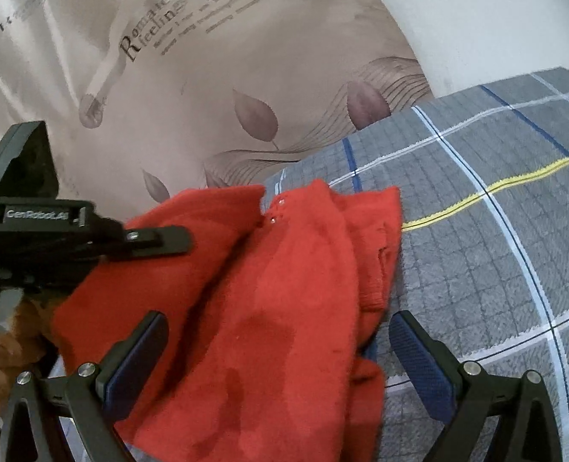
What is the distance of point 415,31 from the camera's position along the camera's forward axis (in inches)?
8.76

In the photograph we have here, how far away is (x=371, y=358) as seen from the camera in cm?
12.6

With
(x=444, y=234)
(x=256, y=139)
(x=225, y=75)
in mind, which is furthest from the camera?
(x=256, y=139)

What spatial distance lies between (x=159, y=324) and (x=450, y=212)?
0.632ft

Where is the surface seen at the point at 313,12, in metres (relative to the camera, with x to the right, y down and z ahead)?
(0.036, -0.262, 0.232)

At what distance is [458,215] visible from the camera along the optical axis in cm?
15.7

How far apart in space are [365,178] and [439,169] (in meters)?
0.080

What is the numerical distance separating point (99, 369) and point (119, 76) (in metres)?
0.448

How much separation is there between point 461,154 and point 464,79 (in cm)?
15.9

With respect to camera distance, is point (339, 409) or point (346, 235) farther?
point (346, 235)

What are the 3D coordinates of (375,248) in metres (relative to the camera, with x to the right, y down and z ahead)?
(0.058, 0.011, 0.161)

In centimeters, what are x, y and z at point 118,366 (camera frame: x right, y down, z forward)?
(-5.3, 4.3, 6.3)

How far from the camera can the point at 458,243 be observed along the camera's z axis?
143 mm

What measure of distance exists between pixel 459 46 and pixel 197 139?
1.350 feet

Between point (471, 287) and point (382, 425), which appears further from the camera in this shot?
point (471, 287)

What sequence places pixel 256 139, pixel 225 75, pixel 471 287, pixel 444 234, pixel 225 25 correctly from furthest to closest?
pixel 256 139 → pixel 225 75 → pixel 225 25 → pixel 444 234 → pixel 471 287

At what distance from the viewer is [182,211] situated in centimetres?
17.8

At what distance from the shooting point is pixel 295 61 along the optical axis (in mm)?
280

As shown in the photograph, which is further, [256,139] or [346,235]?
[256,139]

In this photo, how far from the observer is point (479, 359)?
0.089m

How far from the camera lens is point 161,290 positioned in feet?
0.450

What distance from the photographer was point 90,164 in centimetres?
45.4

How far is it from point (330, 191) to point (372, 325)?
143 millimetres
